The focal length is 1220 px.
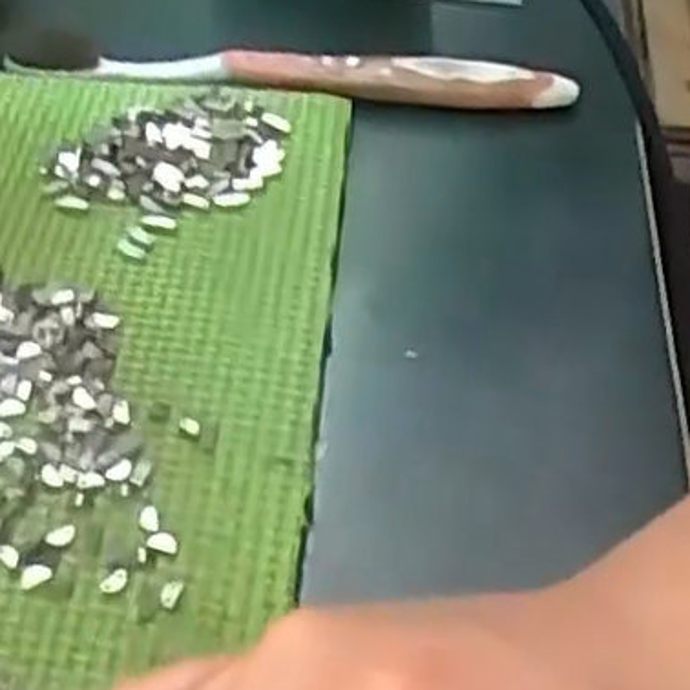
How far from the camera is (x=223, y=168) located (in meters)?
0.35

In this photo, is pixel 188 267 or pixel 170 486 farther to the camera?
pixel 188 267

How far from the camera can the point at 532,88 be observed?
15.28 inches

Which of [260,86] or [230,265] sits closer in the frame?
[230,265]

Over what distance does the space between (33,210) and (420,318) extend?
115 millimetres

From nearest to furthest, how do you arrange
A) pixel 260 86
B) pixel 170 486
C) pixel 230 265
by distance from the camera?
pixel 170 486, pixel 230 265, pixel 260 86

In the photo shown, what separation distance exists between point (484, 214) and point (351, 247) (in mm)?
42

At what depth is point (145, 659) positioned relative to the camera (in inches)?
10.16

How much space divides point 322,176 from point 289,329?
2.42 inches

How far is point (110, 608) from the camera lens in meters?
0.26

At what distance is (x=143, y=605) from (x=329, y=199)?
0.455ft

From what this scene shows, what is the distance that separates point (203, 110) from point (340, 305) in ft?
0.26

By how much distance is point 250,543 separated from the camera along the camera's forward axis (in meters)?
0.28

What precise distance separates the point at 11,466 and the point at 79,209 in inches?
3.52

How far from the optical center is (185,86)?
38.3 cm

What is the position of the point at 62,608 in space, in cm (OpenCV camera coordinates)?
(-6.1, 5.7, 26.4)

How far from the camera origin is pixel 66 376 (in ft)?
0.99

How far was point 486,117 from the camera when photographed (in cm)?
39.1

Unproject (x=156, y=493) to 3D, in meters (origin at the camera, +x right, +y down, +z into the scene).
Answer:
(-0.044, 0.035, 0.283)

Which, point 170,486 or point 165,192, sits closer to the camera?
point 170,486

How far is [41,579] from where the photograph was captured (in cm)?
26.7

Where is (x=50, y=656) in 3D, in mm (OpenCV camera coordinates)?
(-62, 66, 258)

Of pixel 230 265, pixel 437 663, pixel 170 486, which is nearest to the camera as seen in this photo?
pixel 437 663
